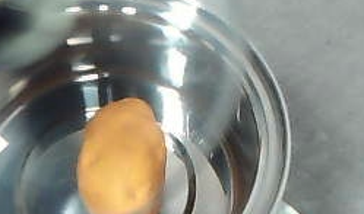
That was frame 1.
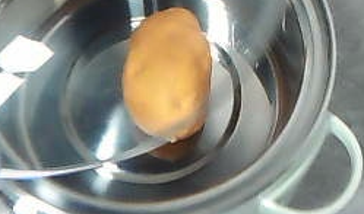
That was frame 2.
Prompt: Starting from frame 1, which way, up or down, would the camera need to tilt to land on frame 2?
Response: down

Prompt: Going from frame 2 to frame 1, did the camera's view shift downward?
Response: no

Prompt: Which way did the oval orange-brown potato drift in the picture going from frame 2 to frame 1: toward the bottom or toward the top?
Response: toward the bottom

